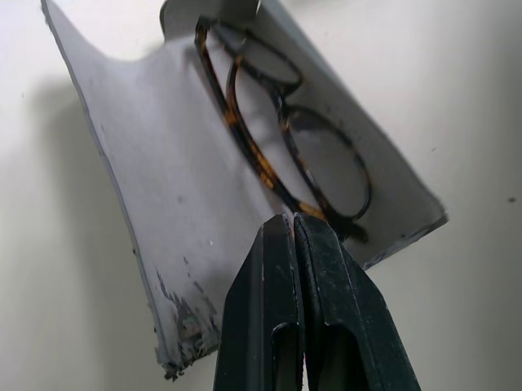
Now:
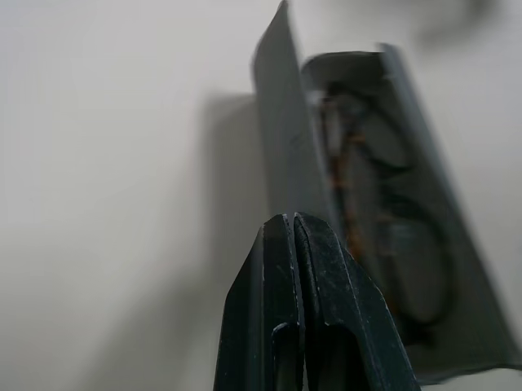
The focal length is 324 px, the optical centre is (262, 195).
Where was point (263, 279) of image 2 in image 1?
on the gripper
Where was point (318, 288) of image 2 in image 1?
on the gripper
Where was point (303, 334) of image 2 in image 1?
on the gripper
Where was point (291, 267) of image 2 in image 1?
on the gripper
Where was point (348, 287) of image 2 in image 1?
on the gripper
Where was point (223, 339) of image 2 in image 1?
on the gripper
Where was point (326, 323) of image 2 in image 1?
on the gripper
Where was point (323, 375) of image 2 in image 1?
on the gripper
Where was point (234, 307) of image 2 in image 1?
on the gripper
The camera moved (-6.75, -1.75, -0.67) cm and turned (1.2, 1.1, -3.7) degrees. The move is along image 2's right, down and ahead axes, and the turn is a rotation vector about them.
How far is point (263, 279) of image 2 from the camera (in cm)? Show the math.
In image 1: it moves with the camera, so can't triangulate
Depth by eye ≈ 6.5 cm
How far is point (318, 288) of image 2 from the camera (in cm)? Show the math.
In image 1: it moves with the camera, so can't triangulate
Depth by eye ≈ 6.2 cm
